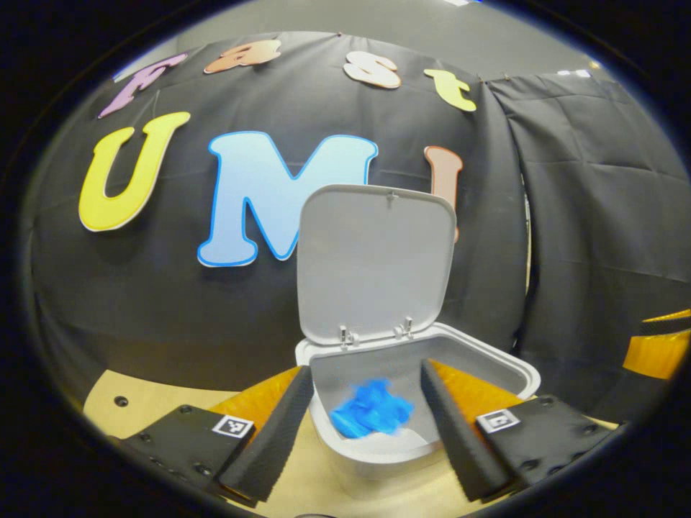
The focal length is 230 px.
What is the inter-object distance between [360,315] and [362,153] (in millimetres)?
415

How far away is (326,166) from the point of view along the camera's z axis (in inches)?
18.39

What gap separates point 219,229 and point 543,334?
941 mm

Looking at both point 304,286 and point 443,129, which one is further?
point 443,129

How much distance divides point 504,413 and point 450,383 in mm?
48

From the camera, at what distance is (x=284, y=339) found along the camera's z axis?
1.517 ft

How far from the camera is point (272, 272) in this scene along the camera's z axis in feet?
1.480

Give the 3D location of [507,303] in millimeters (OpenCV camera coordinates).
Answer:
(535, 165, 614)

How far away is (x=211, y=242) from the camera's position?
40.8 cm

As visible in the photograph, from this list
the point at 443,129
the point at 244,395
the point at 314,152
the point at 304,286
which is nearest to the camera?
the point at 244,395

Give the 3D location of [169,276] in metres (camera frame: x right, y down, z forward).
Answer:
(-0.371, 0.038, 0.379)

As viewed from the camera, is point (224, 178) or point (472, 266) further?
point (472, 266)

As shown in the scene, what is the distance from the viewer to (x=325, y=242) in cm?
25.8

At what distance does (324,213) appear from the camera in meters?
0.249

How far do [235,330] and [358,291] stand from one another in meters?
0.322

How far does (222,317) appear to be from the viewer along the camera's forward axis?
422 millimetres

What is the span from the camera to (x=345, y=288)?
0.280 meters

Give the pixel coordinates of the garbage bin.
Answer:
(478, 364)
